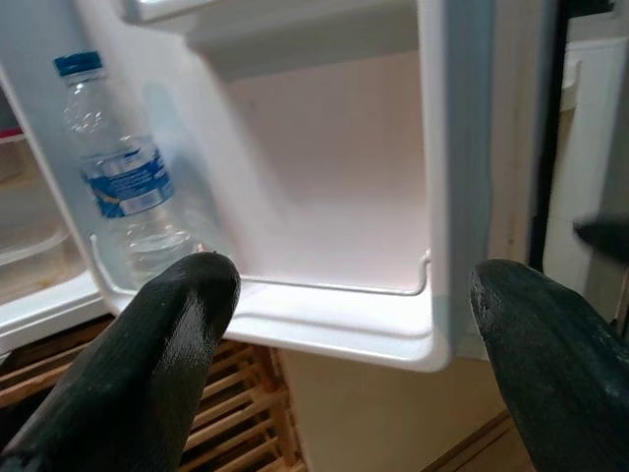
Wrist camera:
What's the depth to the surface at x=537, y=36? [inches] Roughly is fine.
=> 8 inches
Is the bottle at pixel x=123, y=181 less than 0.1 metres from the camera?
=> no
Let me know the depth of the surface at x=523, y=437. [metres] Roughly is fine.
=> 0.08 metres
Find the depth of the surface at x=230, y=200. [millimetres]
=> 338 millimetres
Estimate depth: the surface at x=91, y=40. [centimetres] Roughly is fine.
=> 33 centimetres
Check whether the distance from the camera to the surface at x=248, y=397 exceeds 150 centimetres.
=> no
